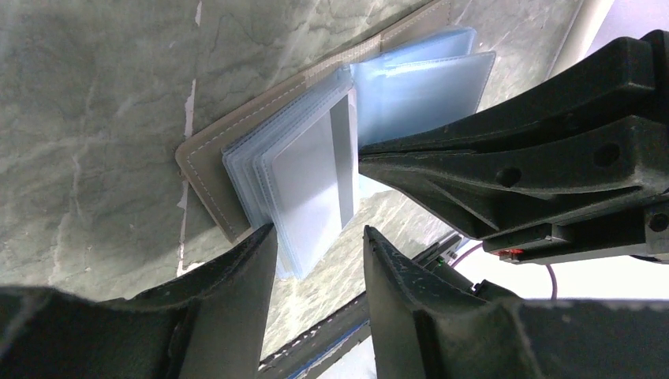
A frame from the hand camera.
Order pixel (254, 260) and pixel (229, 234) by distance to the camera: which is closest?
pixel (254, 260)

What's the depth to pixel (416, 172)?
6.5 inches

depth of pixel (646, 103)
4.4 inches

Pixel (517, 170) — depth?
5.2 inches

